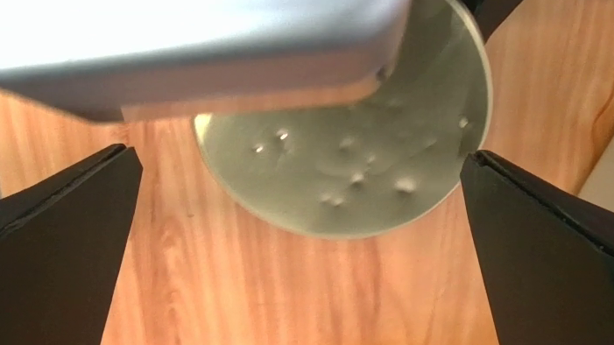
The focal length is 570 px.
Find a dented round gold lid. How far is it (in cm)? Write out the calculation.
Position in the image: (339, 171)
Endpoints: (244, 206), (486, 57)
Size in pixels = √((486 - 244)² + (206 - 57)²) = 284 px
Real size ≈ 7.8 cm
Distance from the camera = focal length · real size / size in pixels = 570 · 7.8 / 284 = 15.7 cm
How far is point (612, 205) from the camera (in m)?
0.198
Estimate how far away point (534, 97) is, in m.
0.219
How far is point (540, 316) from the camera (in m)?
0.102
